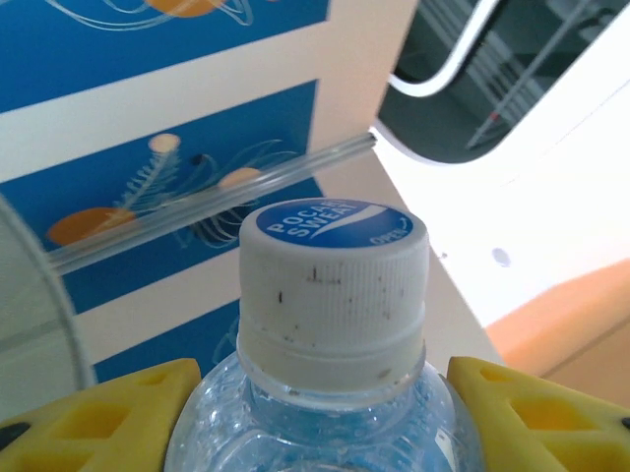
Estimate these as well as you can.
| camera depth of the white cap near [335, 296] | 7 centimeters |
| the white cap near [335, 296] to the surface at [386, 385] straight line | 2 centimeters |
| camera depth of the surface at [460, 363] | 9 centimeters |
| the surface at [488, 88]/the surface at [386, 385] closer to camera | the surface at [386, 385] |
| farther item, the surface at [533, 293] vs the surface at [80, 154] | the surface at [533, 293] |
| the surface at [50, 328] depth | 36 centimeters |
